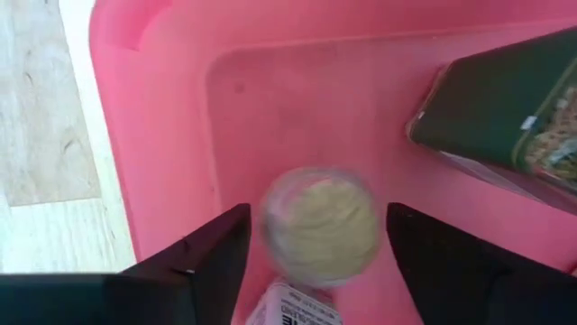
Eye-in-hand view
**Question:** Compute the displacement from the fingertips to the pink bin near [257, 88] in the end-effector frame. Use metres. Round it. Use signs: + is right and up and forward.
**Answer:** [-0.03, 0.04, 0.05]

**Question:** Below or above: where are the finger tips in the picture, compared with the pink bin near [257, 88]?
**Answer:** below

